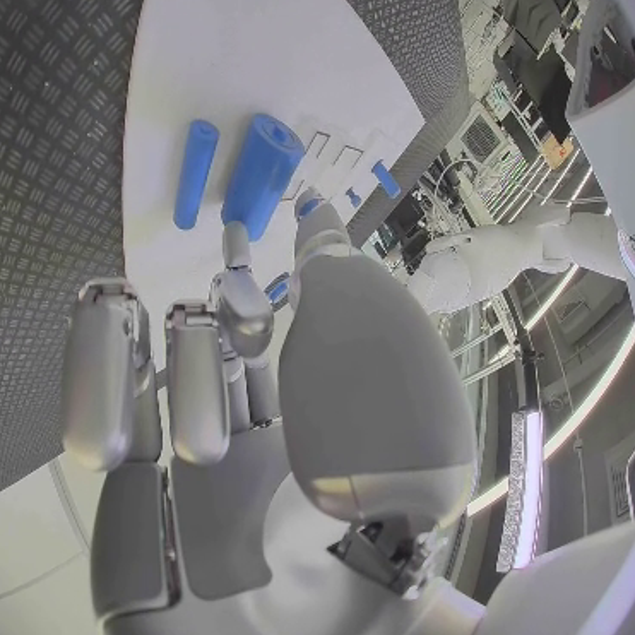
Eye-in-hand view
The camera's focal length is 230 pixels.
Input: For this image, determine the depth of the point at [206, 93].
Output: Roughly 8.2 centimetres
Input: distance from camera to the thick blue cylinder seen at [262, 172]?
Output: Roughly 11.3 centimetres
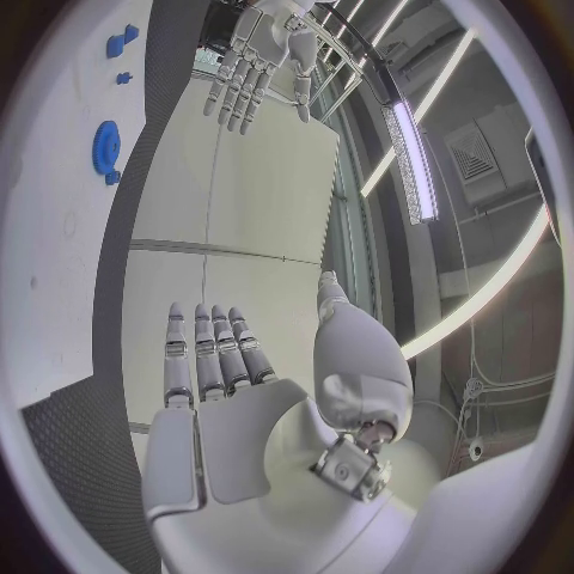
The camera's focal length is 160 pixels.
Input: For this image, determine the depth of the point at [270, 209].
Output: Roughly 99.3 centimetres
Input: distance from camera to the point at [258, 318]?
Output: Roughly 94.1 centimetres
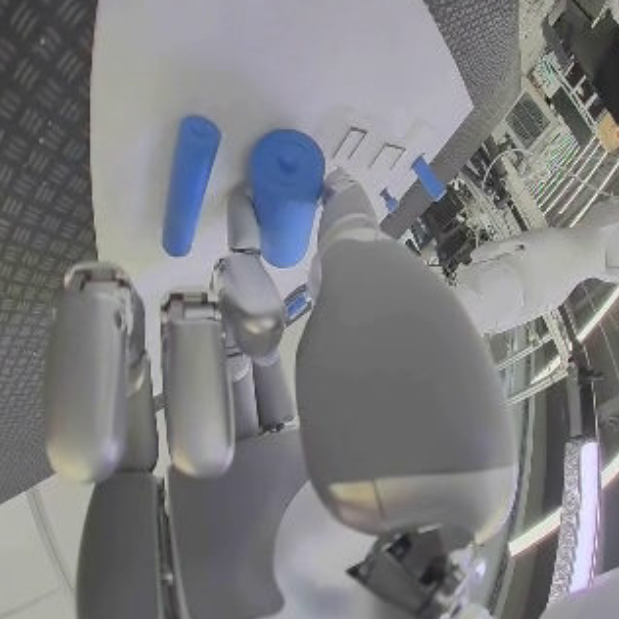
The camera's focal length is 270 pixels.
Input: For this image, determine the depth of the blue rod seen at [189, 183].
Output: Roughly 9.0 centimetres
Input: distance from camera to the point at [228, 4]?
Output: Roughly 5.9 centimetres
